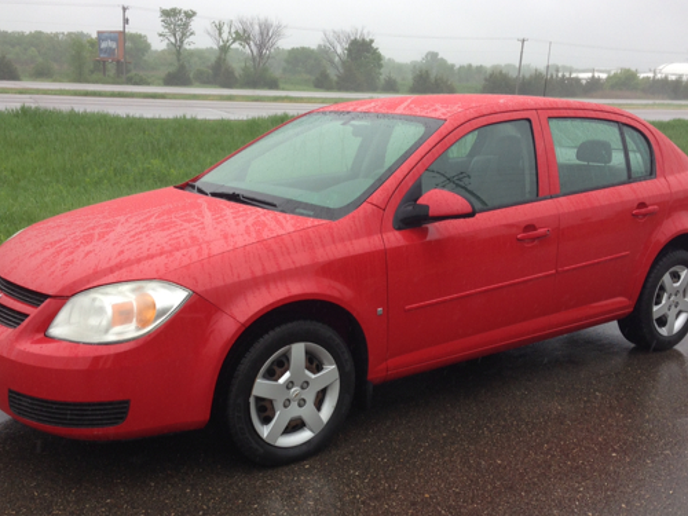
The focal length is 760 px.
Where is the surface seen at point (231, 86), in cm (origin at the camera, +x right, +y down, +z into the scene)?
(-756, -1160, 5163)

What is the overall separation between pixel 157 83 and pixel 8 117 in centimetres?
4130

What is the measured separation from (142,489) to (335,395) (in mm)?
938

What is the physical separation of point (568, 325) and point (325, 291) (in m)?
1.83

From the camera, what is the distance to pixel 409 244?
3.66 m

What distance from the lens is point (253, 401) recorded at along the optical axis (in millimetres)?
3269

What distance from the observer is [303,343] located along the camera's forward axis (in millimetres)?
3360

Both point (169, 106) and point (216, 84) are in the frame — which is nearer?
point (169, 106)

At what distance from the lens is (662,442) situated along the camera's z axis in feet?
12.5

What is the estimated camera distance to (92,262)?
3.23 m

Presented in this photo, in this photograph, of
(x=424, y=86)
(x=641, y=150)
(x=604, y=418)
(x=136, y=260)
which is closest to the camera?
(x=136, y=260)

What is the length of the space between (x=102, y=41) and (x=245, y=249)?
5350 cm

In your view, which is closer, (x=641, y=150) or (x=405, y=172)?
(x=405, y=172)

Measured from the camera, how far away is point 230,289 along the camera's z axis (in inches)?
124

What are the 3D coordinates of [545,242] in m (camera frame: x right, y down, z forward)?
(1.11, -0.08, 4.19)

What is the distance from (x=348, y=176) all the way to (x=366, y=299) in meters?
0.71

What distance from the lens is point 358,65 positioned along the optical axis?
57554 millimetres

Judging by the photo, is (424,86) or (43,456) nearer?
(43,456)

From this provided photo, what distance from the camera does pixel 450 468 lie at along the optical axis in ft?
11.4

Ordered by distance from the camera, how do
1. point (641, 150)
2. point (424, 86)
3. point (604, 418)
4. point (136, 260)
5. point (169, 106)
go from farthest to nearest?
point (424, 86), point (169, 106), point (641, 150), point (604, 418), point (136, 260)

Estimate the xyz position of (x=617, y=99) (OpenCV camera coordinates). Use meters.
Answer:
(19.58, -11.34, 54.46)

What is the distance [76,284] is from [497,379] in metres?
2.62

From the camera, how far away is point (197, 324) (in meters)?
3.06
